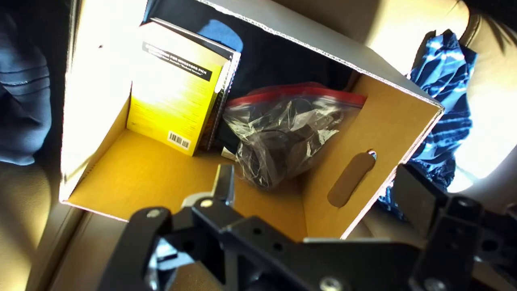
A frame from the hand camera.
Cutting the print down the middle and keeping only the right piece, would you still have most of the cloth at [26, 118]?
no
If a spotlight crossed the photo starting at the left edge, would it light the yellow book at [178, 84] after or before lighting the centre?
before
